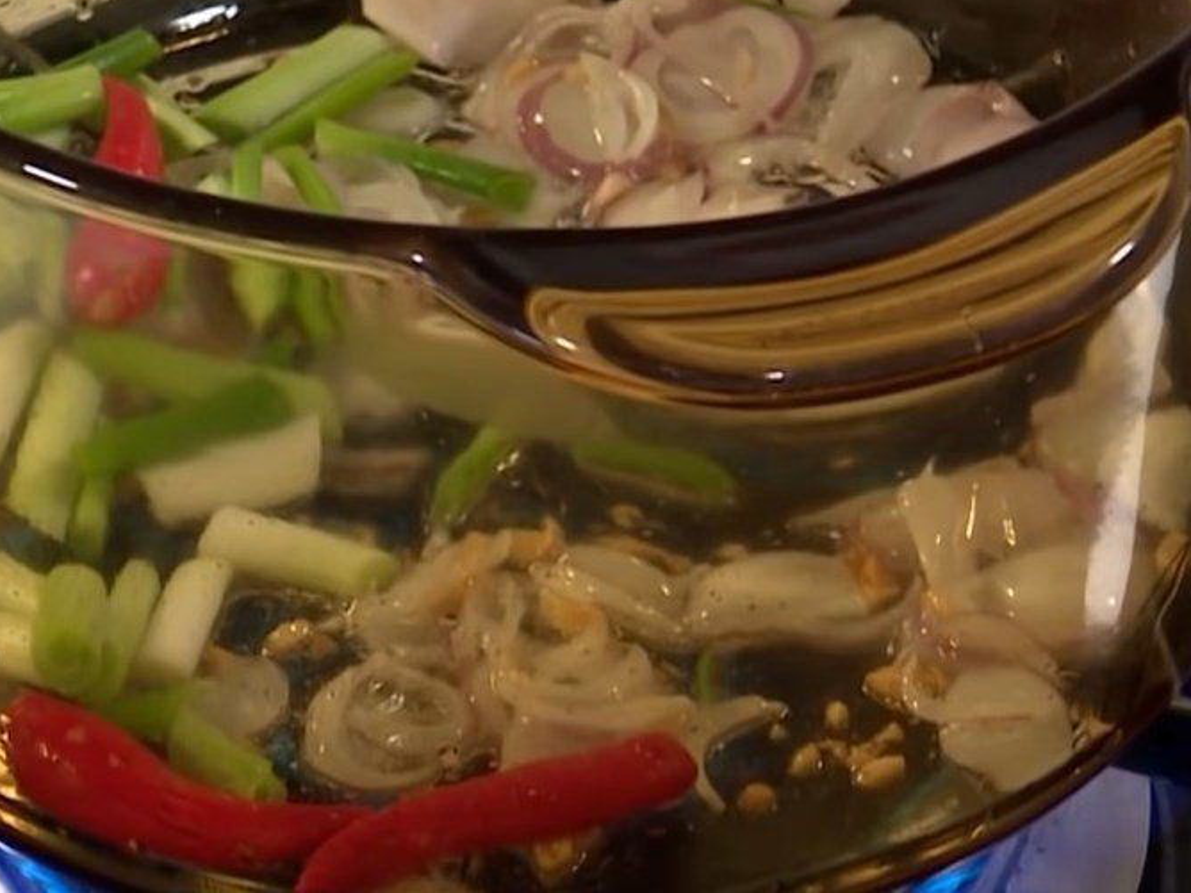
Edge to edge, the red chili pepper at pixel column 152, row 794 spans 13 mm.
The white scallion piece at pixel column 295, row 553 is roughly 9 mm across.
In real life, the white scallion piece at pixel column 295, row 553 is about 28 mm long.
